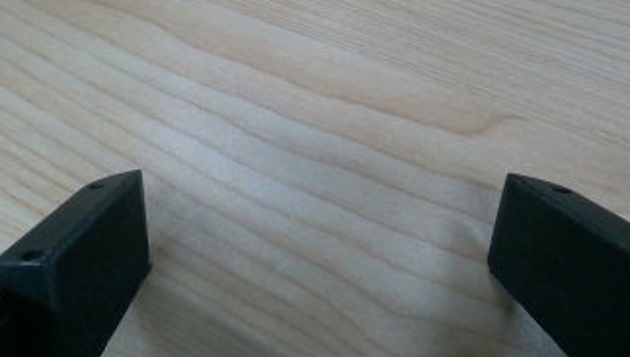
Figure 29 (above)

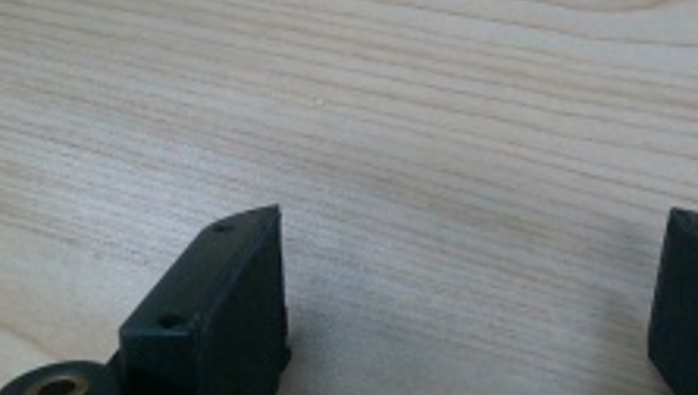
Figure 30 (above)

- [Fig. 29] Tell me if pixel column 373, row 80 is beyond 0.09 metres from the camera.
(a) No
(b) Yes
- b
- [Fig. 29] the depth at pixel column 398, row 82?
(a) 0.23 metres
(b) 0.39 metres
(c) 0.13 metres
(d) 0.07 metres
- c
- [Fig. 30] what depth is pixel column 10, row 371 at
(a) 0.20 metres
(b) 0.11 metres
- b
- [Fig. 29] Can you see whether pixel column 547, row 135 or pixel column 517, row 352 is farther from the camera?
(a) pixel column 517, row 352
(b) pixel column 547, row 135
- b
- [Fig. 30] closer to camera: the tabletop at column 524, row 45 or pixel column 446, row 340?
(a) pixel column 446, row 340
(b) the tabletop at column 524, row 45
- a
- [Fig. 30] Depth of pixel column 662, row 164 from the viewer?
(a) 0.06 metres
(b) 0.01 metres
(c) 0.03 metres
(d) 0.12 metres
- d
